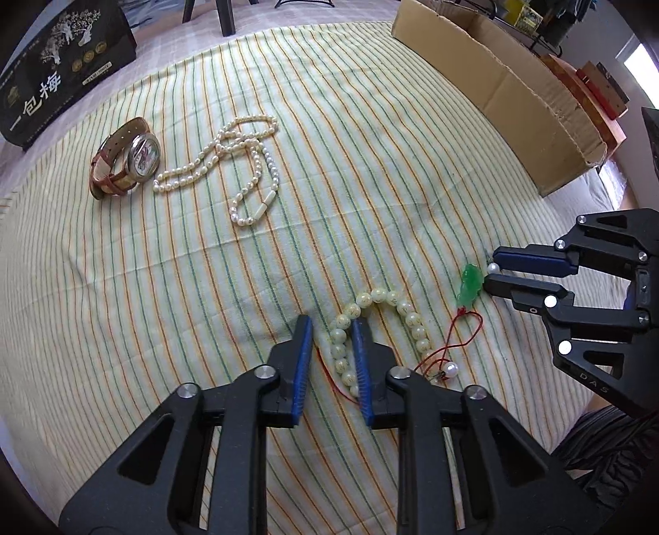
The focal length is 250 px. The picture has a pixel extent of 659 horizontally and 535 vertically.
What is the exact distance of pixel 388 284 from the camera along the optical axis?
126 millimetres

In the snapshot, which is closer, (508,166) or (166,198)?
(166,198)

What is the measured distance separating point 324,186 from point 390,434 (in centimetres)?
13.9

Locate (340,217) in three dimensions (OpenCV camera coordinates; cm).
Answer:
(0.5, -2.2, 13.2)

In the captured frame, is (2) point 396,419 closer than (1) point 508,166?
Yes

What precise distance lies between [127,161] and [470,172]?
0.23 metres

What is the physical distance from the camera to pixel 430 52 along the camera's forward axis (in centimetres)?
18.0

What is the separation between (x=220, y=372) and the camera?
10.6 centimetres

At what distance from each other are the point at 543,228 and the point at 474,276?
0.10m

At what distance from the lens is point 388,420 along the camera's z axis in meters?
0.06

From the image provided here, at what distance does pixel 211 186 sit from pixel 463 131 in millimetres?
189

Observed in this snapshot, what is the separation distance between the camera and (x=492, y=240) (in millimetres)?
143

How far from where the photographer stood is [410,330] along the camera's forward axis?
0.399 feet

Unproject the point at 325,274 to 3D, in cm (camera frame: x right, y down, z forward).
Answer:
(-0.3, 0.7, 12.4)

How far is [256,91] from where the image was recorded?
0.15 m

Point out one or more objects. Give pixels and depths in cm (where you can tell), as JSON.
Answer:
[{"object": "brown-strapped watch", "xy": [128, 161], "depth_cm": 10.8}, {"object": "striped cloth", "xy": [371, 173], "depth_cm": 14.2}, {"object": "black bag", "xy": [50, 74]}, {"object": "cream bead bracelet", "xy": [387, 296]}, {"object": "pearl necklace", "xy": [257, 165]}]

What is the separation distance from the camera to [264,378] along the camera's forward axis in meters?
0.07

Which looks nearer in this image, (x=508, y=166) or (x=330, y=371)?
(x=330, y=371)
